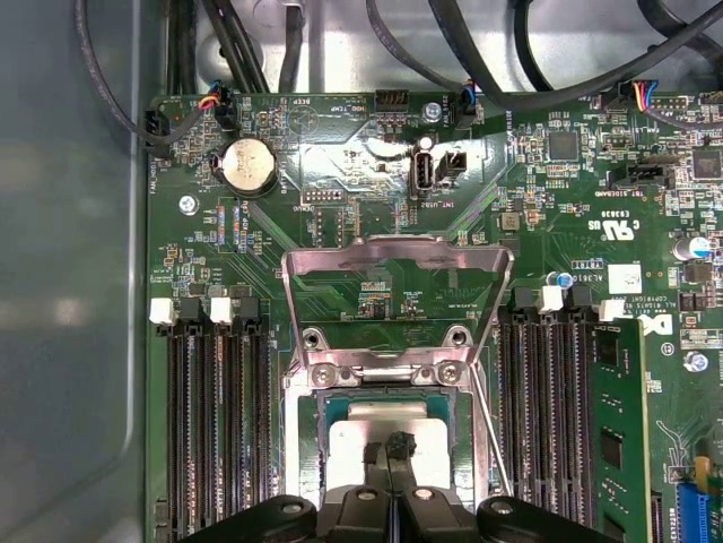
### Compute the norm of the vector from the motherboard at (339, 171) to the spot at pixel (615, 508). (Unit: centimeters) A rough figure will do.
16

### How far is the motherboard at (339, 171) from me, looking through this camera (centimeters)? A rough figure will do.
17

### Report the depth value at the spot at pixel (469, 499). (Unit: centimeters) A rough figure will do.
17

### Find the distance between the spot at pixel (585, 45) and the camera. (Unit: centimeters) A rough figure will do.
19

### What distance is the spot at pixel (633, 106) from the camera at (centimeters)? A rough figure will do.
18

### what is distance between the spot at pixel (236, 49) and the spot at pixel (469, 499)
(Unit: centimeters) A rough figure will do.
20

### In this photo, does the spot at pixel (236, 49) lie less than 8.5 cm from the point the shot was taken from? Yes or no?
No

